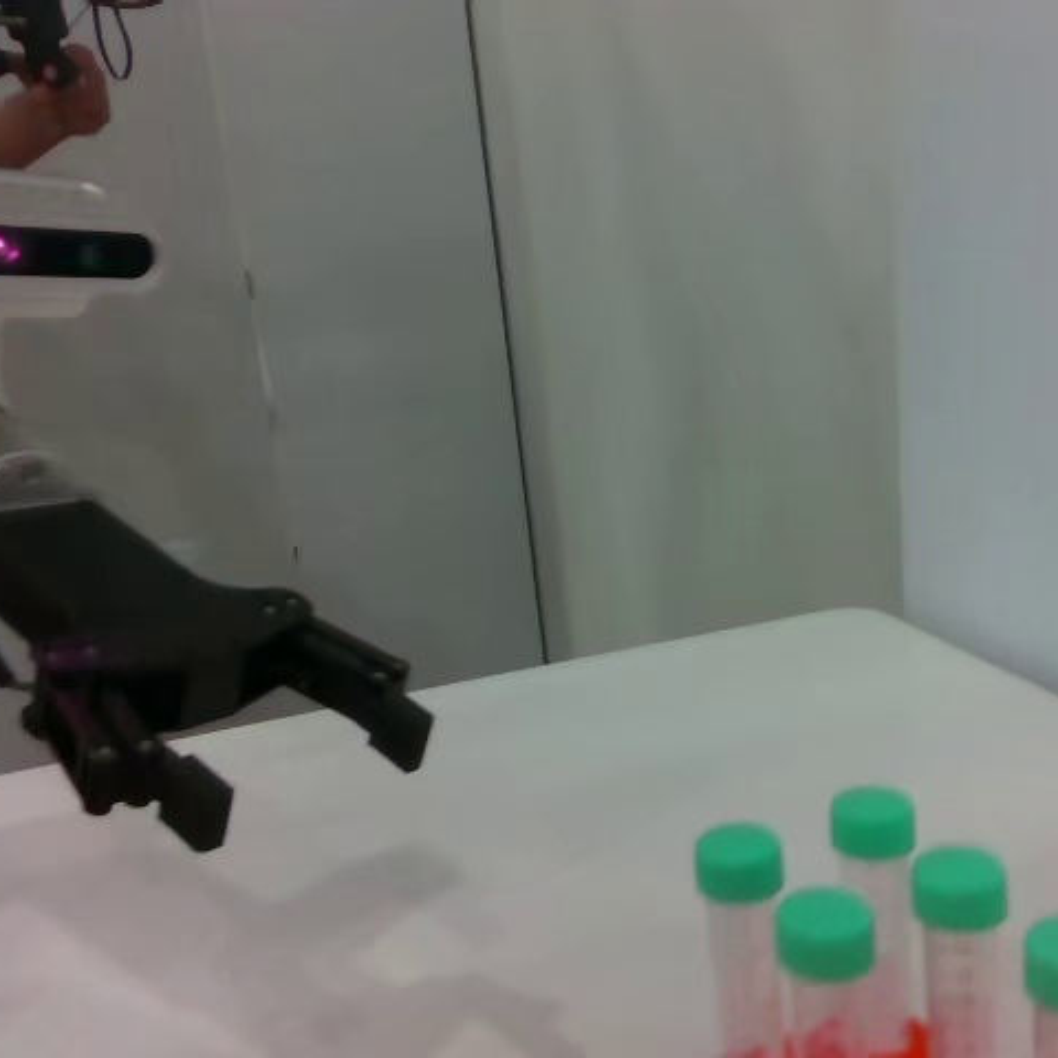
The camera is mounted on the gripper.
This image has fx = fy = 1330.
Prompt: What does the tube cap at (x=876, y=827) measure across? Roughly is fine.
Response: 2 centimeters

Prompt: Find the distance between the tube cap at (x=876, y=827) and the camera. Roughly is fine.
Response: 32 centimeters

